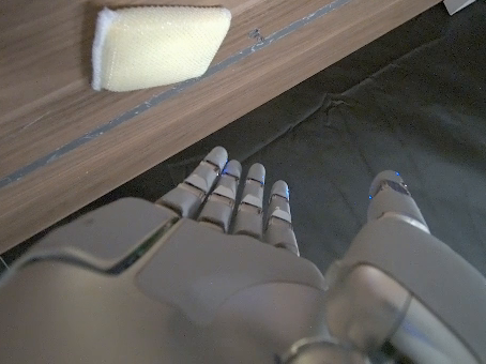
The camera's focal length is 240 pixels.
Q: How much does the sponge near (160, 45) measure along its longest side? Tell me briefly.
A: It measures roughly 102 mm.
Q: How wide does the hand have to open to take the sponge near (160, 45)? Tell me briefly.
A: 63 mm, roughly.
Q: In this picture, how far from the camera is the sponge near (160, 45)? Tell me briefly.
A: It's roughly 178 mm from the lens.
